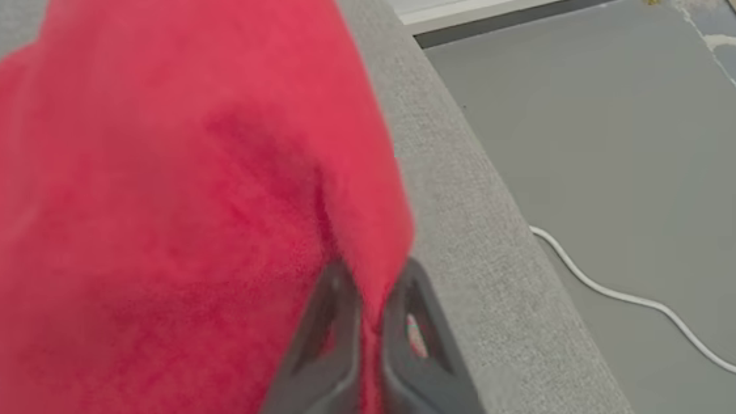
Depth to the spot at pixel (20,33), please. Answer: About 27.5 cm.
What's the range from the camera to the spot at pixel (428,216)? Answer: About 29.7 cm.
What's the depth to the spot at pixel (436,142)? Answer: About 32.4 cm.
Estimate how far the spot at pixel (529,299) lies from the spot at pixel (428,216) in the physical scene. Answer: About 6.0 cm.
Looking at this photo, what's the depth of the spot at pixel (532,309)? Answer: About 28.7 cm.
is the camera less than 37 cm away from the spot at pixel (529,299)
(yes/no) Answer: Yes.
